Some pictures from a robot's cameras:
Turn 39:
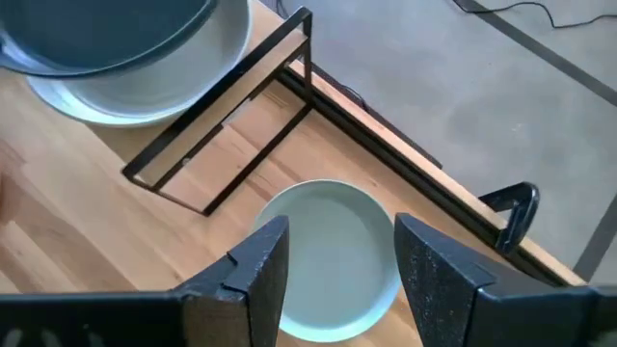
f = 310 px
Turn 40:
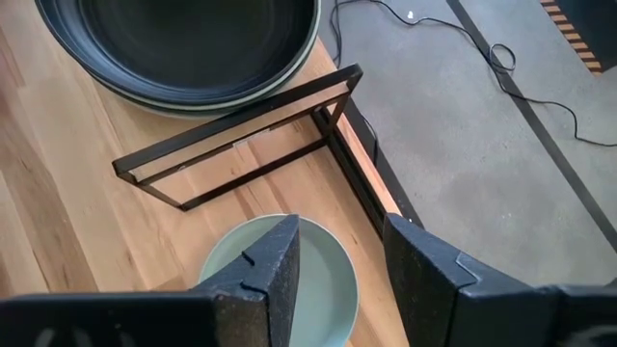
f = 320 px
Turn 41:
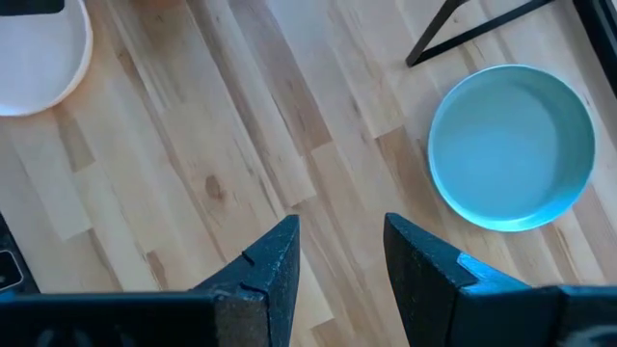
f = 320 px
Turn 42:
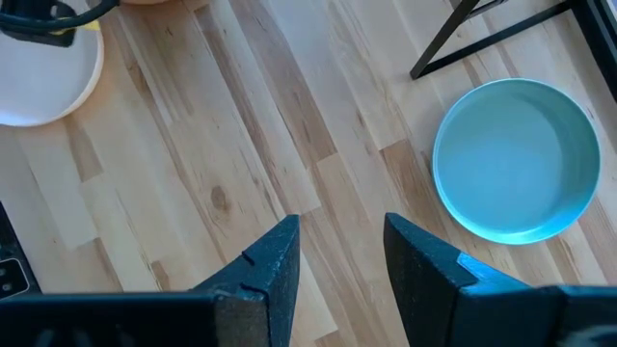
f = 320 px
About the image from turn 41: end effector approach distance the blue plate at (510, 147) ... 0.260m.
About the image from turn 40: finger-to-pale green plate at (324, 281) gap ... 0.305m.
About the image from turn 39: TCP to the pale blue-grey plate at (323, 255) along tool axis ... 0.233m.
